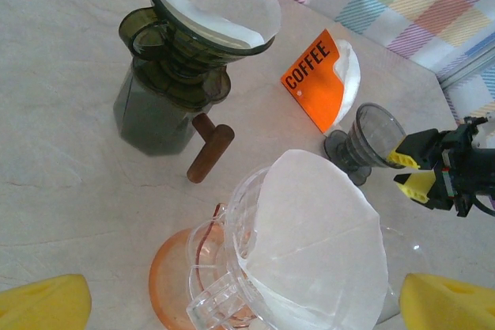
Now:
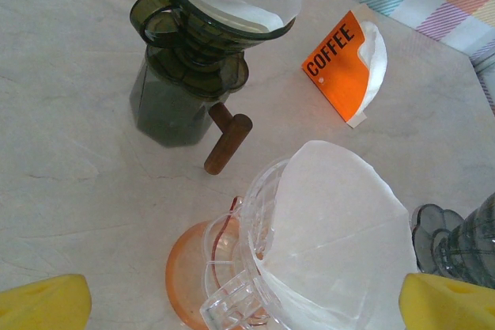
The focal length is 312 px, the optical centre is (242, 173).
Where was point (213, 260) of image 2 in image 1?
[197, 264]
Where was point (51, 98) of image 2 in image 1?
[33, 106]
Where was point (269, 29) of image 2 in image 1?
[251, 46]
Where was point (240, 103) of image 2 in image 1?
[222, 114]
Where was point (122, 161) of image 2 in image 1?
[106, 169]
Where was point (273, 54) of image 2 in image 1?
[254, 67]
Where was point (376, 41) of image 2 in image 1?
[350, 58]
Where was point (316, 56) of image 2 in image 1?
[294, 70]
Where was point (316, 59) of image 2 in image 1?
[294, 73]
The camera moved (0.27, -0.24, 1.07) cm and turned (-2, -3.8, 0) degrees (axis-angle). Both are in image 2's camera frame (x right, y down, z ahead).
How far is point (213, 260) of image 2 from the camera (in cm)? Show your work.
In image 1: (197, 264)
Lens distortion: small
Corrected for the turn = (197, 264) rotated by (2, 3.8, 0) degrees = (218, 252)
Shift in y = 252 − 260 = -8 px, too small to triangulate
Estimated depth ≈ 30.1 cm
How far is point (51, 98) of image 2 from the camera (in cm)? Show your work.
In image 1: (33, 106)
Lens distortion: small
Corrected for the turn = (33, 106) rotated by (2, 3.8, 0) degrees = (60, 97)
Shift in x = 60 − 51 = 9 px, too small to triangulate
Estimated depth ≈ 30.0 cm
